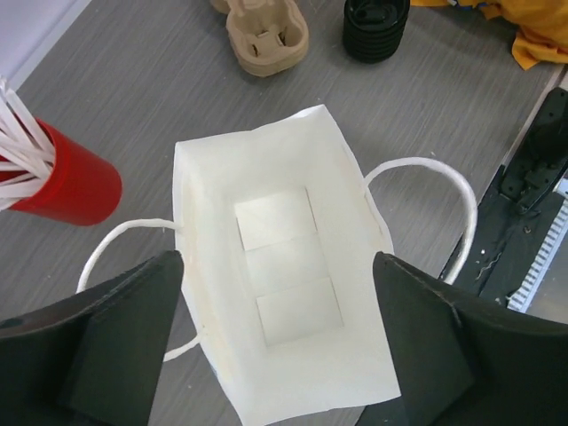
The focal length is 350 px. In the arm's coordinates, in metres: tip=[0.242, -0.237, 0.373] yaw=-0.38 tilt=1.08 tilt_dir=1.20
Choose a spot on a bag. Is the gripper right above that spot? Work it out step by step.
Bag: at (200, 204)
Where the gripper would land: (284, 277)
Gap right in the picture: about -0.073 m
Gap up in the picture: about 0.058 m
Picture right, in the arm's axes = (cos(yaw), sin(yaw)) = (cos(-0.38), sin(-0.38)) = (0.929, -0.371)
Picture up, in the arm's axes = (-sin(yaw), cos(yaw)) = (0.371, 0.929)
Move = gap right * picture right + gap up * picture up = -0.073 * (0.929, -0.371) + 0.058 * (0.371, 0.929) = (-0.046, 0.081) m
Target = tip + move = (0.242, -0.237) + (-0.046, 0.081) = (0.196, -0.156) m
Distance to move = sqrt((-0.046)^2 + 0.081^2) = 0.093 m
Lined up (within 0.02 m)? 0.093 >= 0.02, so no
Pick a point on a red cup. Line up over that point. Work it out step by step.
Red cup: at (71, 182)
Where the gripper would land: (284, 277)
Gap right in the picture: about -0.245 m
Gap up in the picture: about 0.104 m
Picture right, in the arm's axes = (cos(yaw), sin(yaw)) = (cos(-0.38), sin(-0.38)) = (0.929, -0.371)
Picture up, in the arm's axes = (-sin(yaw), cos(yaw)) = (0.371, 0.929)
Move = gap right * picture right + gap up * picture up = -0.245 * (0.929, -0.371) + 0.104 * (0.371, 0.929) = (-0.189, 0.188) m
Target = tip + move = (0.242, -0.237) + (-0.189, 0.188) = (0.053, -0.049) m
Distance to move = sqrt((-0.189)^2 + 0.188^2) = 0.267 m
Already lined up (within 0.02 m)? 0.267 >= 0.02, so no
